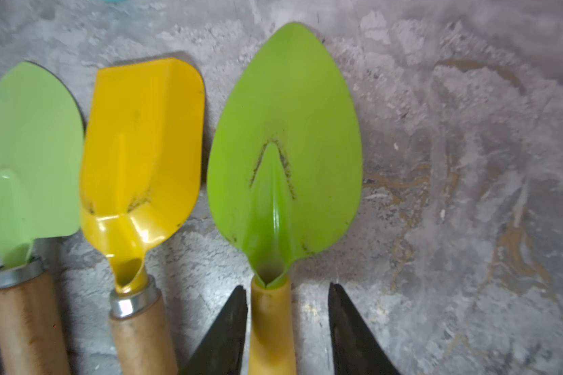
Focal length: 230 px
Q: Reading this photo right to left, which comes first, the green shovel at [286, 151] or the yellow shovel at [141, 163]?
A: the green shovel
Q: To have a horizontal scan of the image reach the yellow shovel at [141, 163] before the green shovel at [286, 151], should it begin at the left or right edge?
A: left
